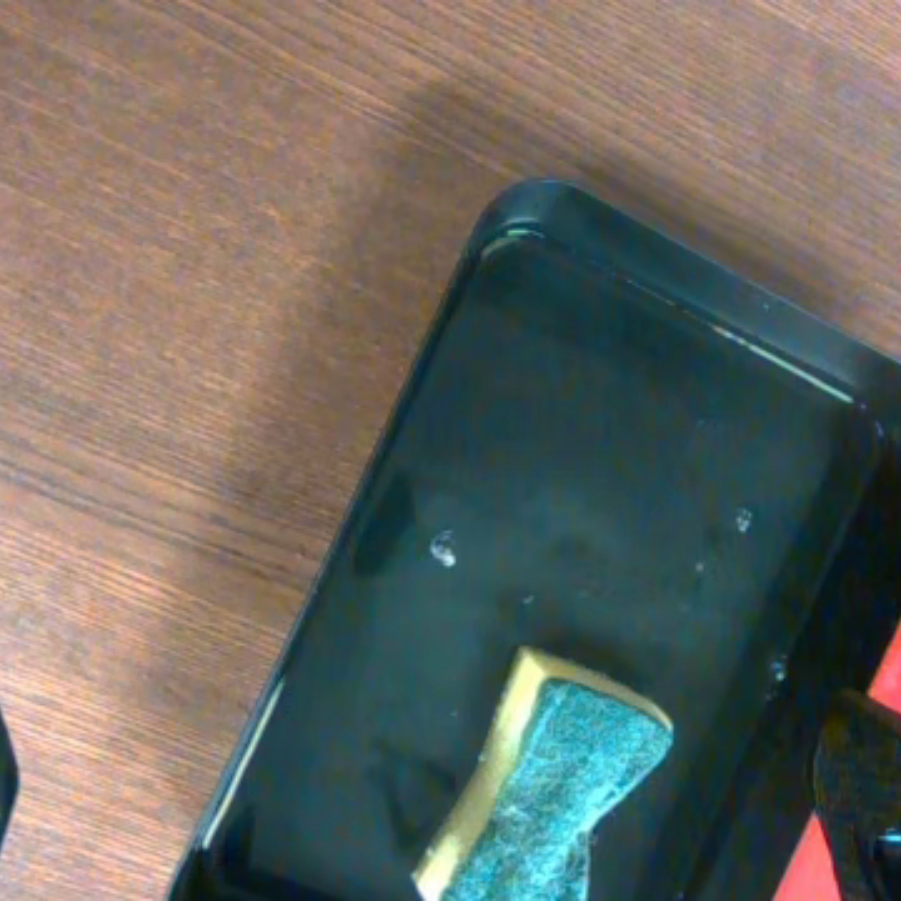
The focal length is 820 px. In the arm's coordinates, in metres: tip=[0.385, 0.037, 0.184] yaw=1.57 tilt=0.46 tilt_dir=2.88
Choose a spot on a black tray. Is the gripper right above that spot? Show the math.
Black tray: at (692, 501)
Going straight down, the gripper lands at: (343, 544)
Offset right in the picture ≈ 0.128 m
Offset up in the picture ≈ 0.015 m
Picture right, in the arm's axes = (cos(yaw), sin(yaw)) = (cos(1.57), sin(1.57)) = (0.001, 1.000)
Picture up, in the arm's axes = (-sin(yaw), cos(yaw)) = (-1.000, 0.001)
Move = offset right × picture right + offset up × picture up = 0.128 × (0.001, 1.000) + 0.015 × (-1.000, 0.001) = (-0.015, 0.128) m
New position = tip + move = (0.385, 0.037) + (-0.015, 0.128) = (0.370, 0.165) m
Length of the move = √((-0.015)² + 0.128²) = 0.129 m
Lined up (within 0.02 m)? 0.129 ≥ 0.02, so no
